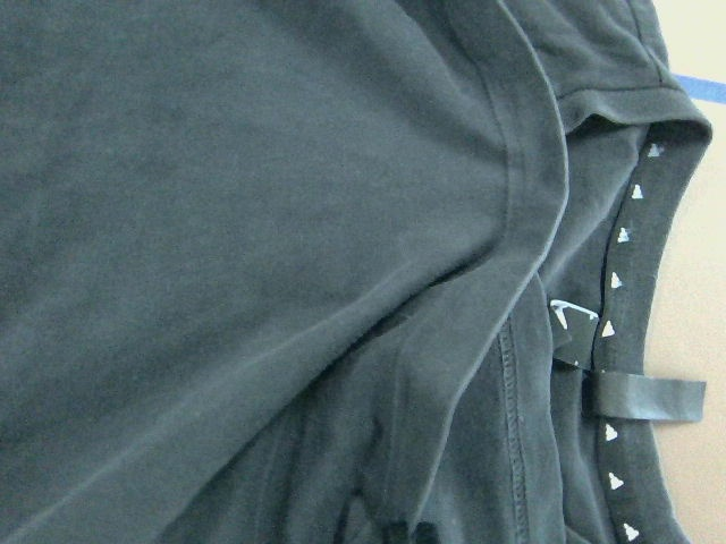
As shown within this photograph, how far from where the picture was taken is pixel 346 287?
0.178 m

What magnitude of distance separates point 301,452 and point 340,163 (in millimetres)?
100

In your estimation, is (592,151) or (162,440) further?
(592,151)

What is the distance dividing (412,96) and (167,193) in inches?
3.78

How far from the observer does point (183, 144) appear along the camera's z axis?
0.592ft

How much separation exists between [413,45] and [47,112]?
0.426 feet

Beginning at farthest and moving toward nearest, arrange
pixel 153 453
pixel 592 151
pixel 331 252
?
pixel 592 151
pixel 331 252
pixel 153 453

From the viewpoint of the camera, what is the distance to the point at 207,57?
0.188 meters

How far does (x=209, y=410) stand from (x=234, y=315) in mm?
31

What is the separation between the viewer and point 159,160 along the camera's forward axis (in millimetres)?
177

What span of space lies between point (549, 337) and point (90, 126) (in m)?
0.174

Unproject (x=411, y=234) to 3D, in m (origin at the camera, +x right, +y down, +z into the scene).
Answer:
(0.017, -0.013, 0.187)

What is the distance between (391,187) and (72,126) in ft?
0.359

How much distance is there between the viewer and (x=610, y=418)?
0.199 metres

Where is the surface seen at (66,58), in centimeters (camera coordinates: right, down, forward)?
(-10.0, -7.1, 17.6)

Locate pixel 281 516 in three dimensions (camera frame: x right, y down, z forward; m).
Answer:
(-0.026, 0.077, 0.165)

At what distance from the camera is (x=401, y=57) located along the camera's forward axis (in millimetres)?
198

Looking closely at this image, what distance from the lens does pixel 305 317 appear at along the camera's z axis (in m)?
0.174

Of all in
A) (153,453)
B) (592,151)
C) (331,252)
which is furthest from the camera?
(592,151)

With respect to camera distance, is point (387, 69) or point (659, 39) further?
point (659, 39)

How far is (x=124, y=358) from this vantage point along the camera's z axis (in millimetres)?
160

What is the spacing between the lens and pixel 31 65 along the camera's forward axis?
17.3 centimetres

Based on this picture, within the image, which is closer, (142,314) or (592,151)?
(142,314)
